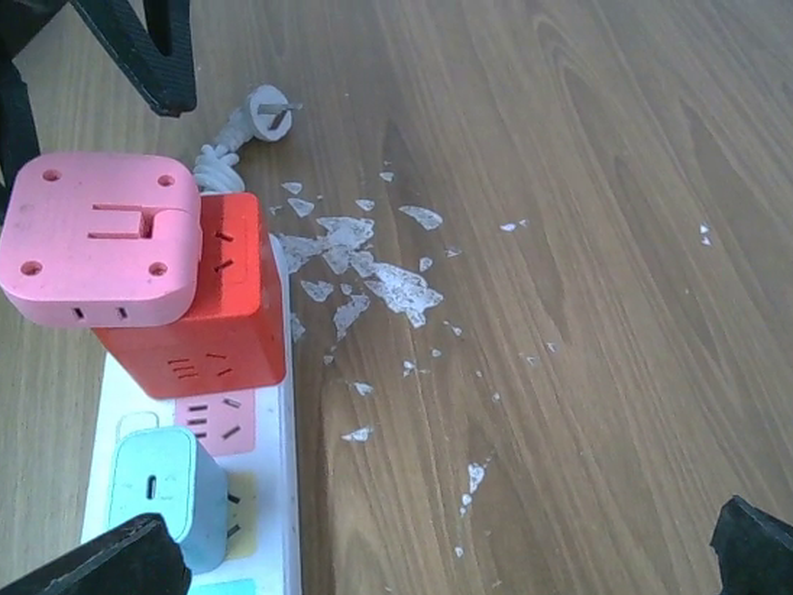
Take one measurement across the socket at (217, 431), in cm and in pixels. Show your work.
Actual span ≈ 2.6 cm
Edge pixels: (212, 394), (220, 454)
Apparent span = √((220 - 212)² + (454 - 394)²) = 61 px
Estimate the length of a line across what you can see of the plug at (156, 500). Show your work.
Actual span ≈ 4.0 cm
Edge pixels: (109, 500), (226, 500)
Apparent span = 226 - 109 = 117 px
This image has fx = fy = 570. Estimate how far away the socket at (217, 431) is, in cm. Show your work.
Distance = focal length × actual span / apparent span = 570 × 2.6 / 61 = 24.3 cm
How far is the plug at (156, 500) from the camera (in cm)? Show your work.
Distance = focal length × actual span / apparent span = 570 × 4.0 / 117 = 19.5 cm
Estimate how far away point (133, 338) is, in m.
0.198
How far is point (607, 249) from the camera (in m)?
0.340
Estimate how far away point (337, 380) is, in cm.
28.6
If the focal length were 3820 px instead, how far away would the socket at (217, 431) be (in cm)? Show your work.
Distance = focal length × actual span / apparent span = 3820 × 2.6 / 61 = 162.8 cm
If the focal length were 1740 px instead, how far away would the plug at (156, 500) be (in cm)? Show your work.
Distance = focal length × actual span / apparent span = 1740 × 4.0 / 117 = 59.5 cm
